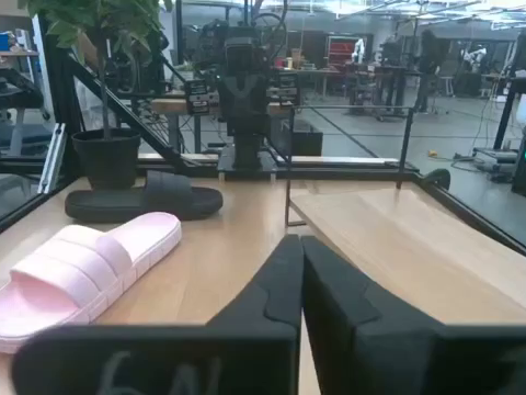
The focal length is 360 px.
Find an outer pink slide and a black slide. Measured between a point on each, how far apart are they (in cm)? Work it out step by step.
Outer pink slide: pixel (69, 280), depth: about 32.3 cm
Black slide: pixel (167, 195), depth: about 53.9 cm
Difference in the image plane: about 8.2 cm
Depth difference = 53.9 - 32.3 = 21.6 cm
Total distance = sqrt(difference in the image plane^2 + depth difference^2) = sqrt(8.2^2 + 21.6^2) = 23.1 cm
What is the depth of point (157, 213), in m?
0.499
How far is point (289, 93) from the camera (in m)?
0.593
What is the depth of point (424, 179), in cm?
73.5
